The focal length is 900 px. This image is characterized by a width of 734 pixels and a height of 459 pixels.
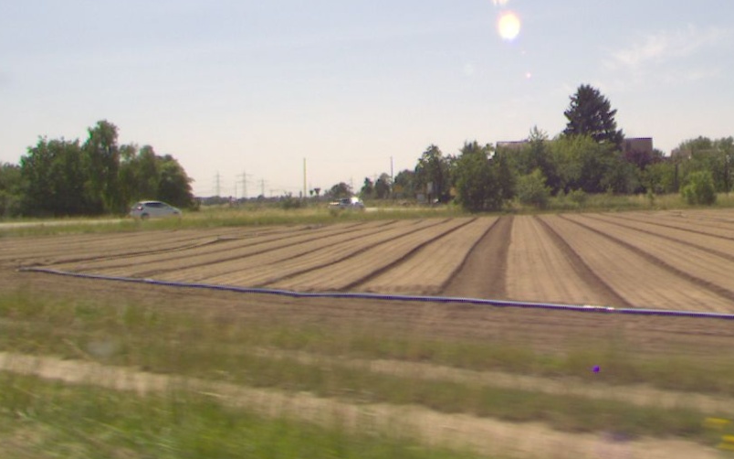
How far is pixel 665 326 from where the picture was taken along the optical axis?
37.5 ft

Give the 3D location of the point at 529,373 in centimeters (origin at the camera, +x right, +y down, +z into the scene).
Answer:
(161, 137, 874)

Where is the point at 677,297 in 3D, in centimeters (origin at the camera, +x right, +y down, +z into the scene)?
(515, 111, 1426)

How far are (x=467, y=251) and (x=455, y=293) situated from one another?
1225cm

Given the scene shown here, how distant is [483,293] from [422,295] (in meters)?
1.40

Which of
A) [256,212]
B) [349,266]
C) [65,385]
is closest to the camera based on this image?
[65,385]

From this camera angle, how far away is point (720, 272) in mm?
18783

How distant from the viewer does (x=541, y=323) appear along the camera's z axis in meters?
12.0

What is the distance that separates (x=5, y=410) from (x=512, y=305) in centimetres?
827

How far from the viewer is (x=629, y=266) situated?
21147 mm

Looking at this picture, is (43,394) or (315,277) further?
(315,277)

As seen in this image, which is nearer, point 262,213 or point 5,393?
point 5,393

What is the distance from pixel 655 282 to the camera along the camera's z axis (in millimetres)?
17139

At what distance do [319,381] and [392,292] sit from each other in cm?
917

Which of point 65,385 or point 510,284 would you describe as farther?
point 510,284

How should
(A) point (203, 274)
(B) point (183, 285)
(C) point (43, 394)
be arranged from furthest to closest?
(A) point (203, 274)
(B) point (183, 285)
(C) point (43, 394)

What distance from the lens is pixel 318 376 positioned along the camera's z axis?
27.7 ft

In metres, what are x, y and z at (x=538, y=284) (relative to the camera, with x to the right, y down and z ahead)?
(3.40, 1.06, 17.56)

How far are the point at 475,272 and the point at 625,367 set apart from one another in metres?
13.7

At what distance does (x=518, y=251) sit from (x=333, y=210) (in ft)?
181

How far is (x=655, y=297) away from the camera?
14431 mm

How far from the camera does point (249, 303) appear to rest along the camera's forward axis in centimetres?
1626

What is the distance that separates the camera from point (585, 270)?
22.2 meters
